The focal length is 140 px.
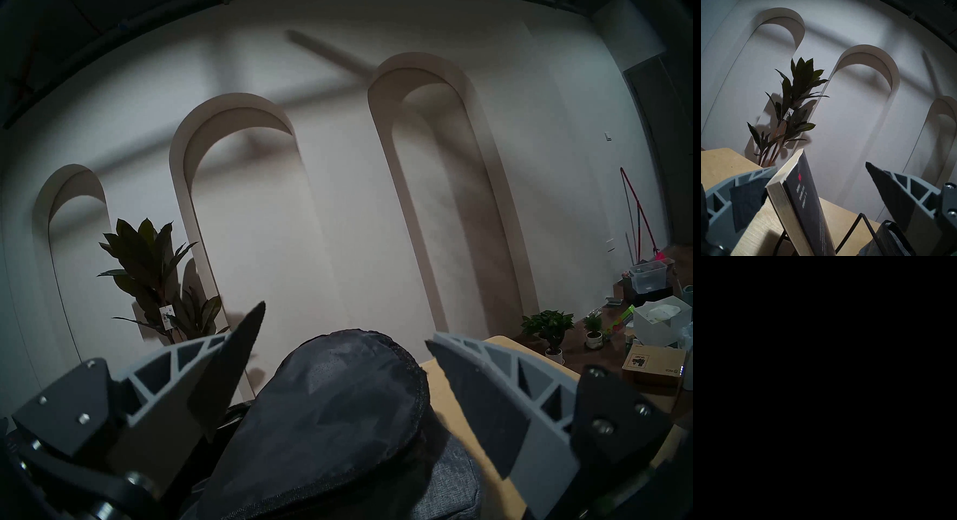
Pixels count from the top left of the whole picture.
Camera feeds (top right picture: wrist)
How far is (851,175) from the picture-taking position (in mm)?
1651

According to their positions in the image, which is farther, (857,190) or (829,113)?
(829,113)

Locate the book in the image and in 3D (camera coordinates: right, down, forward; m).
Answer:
[805,204], at (-0.021, 0.068, 0.113)

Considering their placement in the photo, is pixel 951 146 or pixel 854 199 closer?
pixel 854 199

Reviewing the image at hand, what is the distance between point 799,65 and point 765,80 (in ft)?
2.38

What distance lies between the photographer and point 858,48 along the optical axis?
162.4 cm

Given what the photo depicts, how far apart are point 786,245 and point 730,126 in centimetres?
183.4

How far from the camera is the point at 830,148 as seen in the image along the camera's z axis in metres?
1.69

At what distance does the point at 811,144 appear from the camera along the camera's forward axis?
168.2 cm

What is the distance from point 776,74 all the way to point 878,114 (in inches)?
55.41

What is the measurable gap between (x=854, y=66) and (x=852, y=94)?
15.11 inches

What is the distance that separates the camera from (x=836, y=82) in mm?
1712

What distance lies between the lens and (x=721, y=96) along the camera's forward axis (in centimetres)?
159.7

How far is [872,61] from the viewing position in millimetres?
1744

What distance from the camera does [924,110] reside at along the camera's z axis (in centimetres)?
157.6

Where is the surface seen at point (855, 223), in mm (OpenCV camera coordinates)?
(48, 171, 224)

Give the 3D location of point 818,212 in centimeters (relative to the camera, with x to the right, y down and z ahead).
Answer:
(-1.3, 10.6, 15.9)

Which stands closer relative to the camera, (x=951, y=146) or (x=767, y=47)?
(x=767, y=47)
